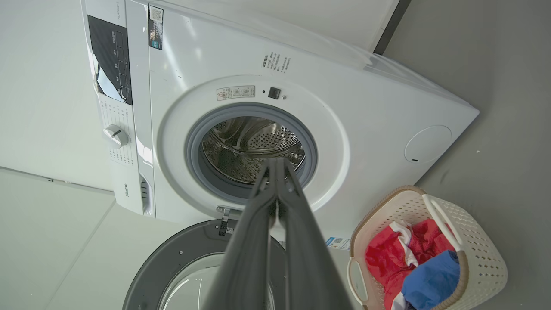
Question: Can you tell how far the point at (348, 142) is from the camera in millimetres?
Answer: 504

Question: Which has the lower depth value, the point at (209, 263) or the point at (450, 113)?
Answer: point at (450, 113)

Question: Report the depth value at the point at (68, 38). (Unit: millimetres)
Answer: 880

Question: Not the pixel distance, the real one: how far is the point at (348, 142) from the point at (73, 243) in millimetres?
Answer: 1606

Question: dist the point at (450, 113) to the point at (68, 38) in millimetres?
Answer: 1400

